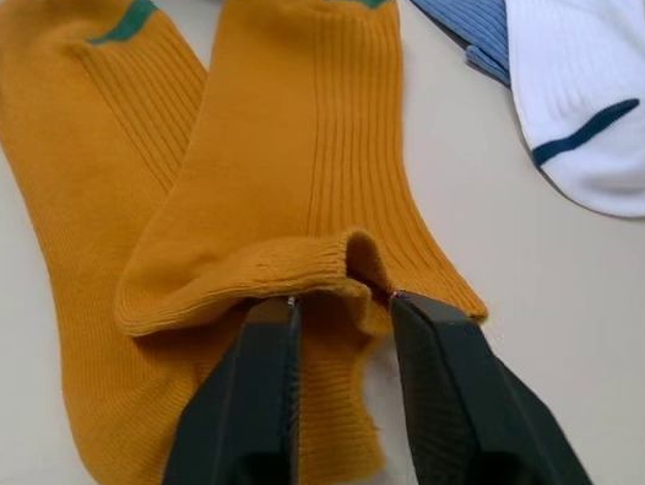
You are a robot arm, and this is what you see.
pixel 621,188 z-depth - 0.185 m
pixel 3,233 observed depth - 0.141 m
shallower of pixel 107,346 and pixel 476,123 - pixel 107,346
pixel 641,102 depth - 0.192 m
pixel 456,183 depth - 0.183 m
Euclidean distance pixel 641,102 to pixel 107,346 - 0.210 m
